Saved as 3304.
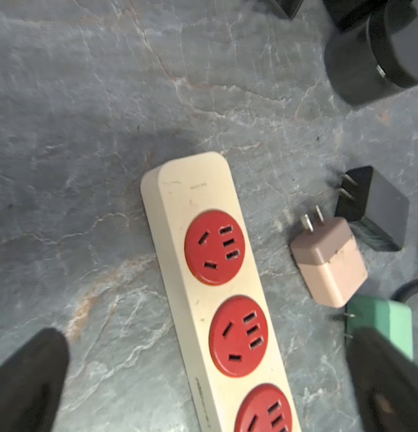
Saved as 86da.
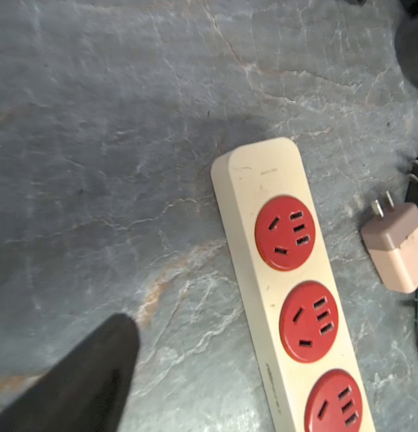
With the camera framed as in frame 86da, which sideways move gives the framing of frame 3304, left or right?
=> right
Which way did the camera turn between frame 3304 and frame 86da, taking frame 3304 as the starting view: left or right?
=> left
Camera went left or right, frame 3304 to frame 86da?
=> left
